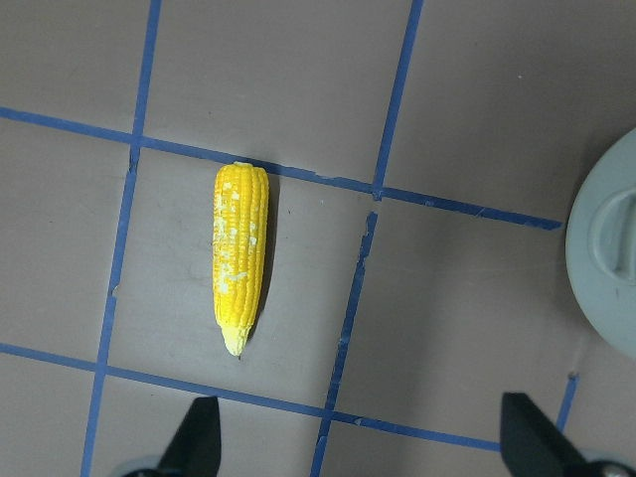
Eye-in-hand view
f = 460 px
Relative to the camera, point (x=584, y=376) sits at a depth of 47.2 cm.
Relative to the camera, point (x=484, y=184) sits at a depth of 44.7 cm.
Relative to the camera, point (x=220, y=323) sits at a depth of 43.6 cm.
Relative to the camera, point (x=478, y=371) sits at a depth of 47.3 cm.
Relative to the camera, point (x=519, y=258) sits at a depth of 45.7 cm.
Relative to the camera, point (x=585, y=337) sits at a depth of 46.6 cm.
